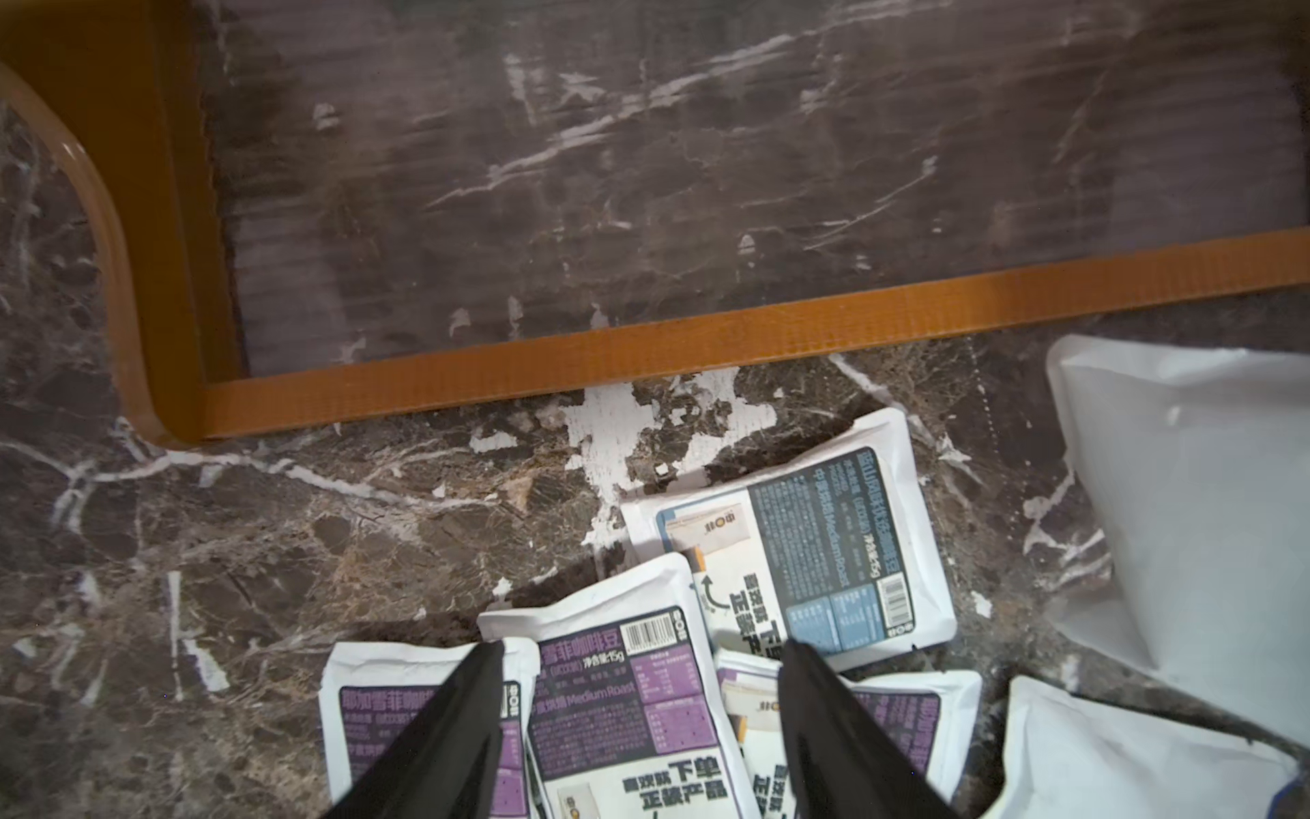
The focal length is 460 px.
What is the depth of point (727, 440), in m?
0.20
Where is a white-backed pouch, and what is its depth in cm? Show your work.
Location: (630, 729)
Edge pixels: (528, 744), (717, 685)
Size in pixels = √((717 - 528)² + (744 - 685)²) = 198 px
Real size ≈ 8.5 cm
Distance = focal length × real size / size in pixels = 460 × 8.5 / 198 = 19.7 cm
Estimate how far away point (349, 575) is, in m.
0.20
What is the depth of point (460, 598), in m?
0.20
